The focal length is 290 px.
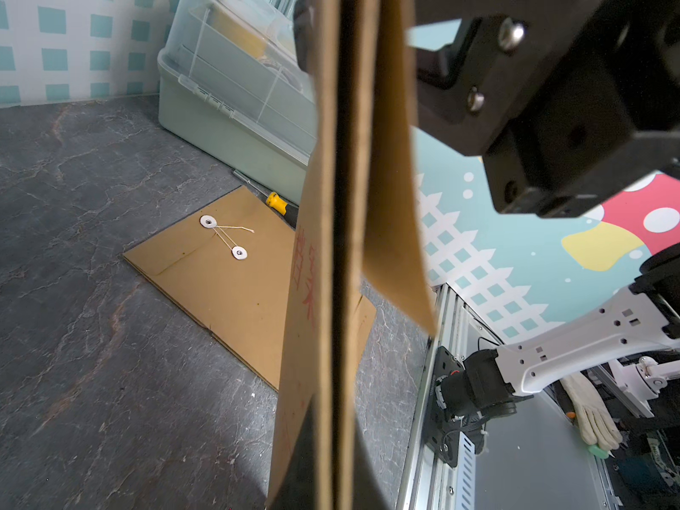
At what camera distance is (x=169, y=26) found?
480 millimetres

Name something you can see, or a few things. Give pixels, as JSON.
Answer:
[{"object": "file bag", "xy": [306, 282]}]

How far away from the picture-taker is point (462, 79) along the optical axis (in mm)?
104

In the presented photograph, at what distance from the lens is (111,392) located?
0.273 metres

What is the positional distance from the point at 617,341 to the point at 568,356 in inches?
2.27

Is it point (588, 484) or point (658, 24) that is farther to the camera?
point (588, 484)

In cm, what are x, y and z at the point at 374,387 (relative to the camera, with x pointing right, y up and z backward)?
(5.4, -19.8, -46.4)

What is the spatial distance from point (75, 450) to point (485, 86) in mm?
376

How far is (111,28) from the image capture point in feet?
1.350

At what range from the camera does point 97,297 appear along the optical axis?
0.306 m

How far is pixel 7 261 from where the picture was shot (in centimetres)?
27.5

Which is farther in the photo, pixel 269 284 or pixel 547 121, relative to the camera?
pixel 269 284

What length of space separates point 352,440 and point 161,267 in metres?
0.370

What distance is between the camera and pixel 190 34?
0.386 metres

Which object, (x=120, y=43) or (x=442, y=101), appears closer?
(x=442, y=101)

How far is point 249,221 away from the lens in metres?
0.489

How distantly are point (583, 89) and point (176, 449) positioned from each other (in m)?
0.379

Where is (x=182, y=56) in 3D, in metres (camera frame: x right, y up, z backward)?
(-0.231, 0.271, -0.401)
